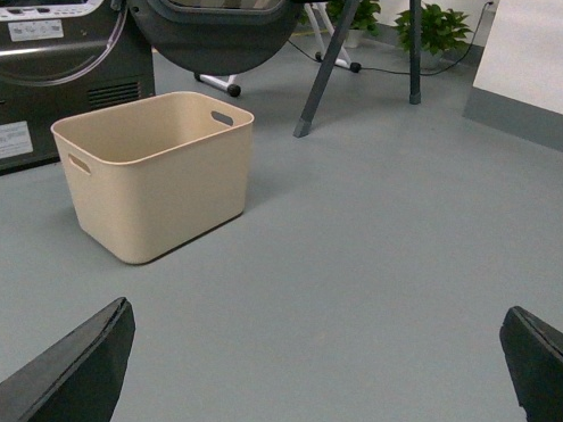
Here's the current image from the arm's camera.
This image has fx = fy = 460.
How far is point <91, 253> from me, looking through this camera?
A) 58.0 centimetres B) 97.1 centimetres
B) 97.1 centimetres
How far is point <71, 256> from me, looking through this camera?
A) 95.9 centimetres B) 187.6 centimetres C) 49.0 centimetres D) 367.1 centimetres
A) 95.9 centimetres
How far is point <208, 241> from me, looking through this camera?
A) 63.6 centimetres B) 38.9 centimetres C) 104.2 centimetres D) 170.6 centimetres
C) 104.2 centimetres
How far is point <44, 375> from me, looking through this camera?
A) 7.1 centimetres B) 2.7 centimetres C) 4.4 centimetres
A) 7.1 centimetres
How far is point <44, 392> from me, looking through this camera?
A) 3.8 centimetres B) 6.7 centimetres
B) 6.7 centimetres
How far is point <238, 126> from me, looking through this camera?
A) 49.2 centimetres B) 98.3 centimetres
B) 98.3 centimetres
